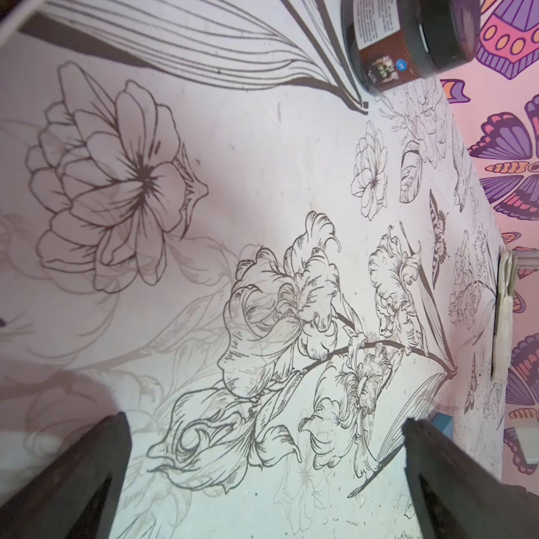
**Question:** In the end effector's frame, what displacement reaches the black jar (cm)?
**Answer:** Along the gripper's own axes, the black jar is offset from the fingertips by 7.6 cm to the right, 11.7 cm up and 14.0 cm forward.

